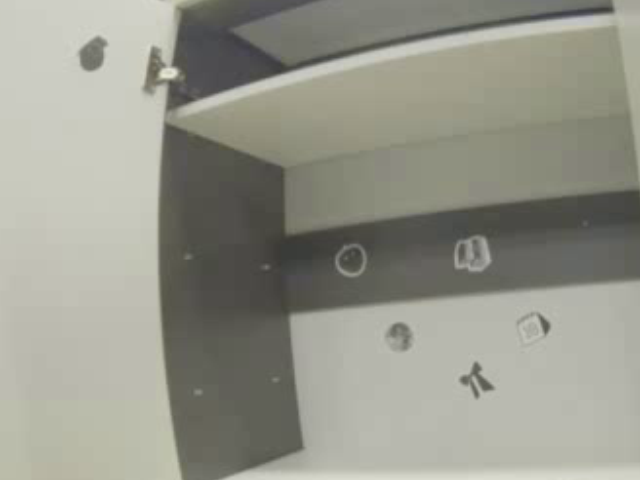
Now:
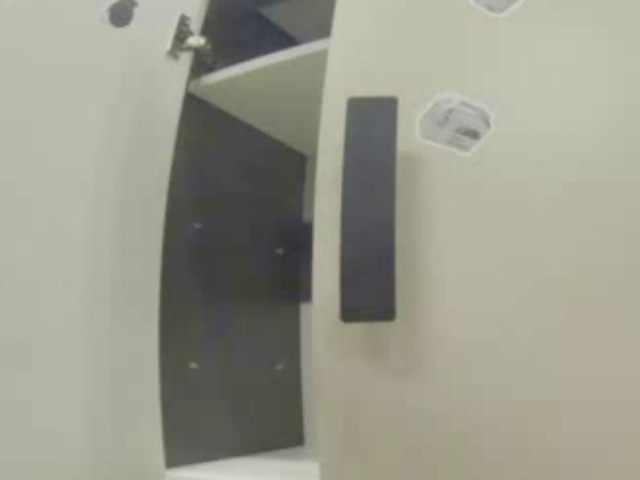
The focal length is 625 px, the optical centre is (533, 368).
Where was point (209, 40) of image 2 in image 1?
[182, 69]
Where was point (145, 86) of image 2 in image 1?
[124, 123]
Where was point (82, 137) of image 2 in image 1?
[71, 186]
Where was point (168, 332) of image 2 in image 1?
[172, 362]
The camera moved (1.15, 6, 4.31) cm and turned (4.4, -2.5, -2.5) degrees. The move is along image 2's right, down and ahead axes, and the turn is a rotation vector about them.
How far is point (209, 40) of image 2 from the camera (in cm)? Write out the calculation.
Match in image 1: (182, 69)
Lens distortion: too large to triangulate
Estimated depth ~ 50.4 cm
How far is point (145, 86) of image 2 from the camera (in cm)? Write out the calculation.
Match in image 1: (124, 123)
Lens distortion: too large to triangulate
Estimated depth ~ 44.4 cm
